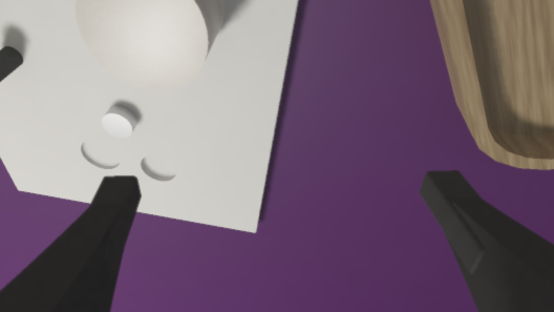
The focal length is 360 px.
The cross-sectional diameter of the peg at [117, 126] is 18 millimetres.
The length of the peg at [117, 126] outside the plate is 9 millimetres.
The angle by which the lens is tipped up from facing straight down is 44 deg.
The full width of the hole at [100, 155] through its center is 27 millimetres.
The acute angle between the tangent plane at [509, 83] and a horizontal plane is 0 deg.
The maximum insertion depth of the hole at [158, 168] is 4 millimetres.
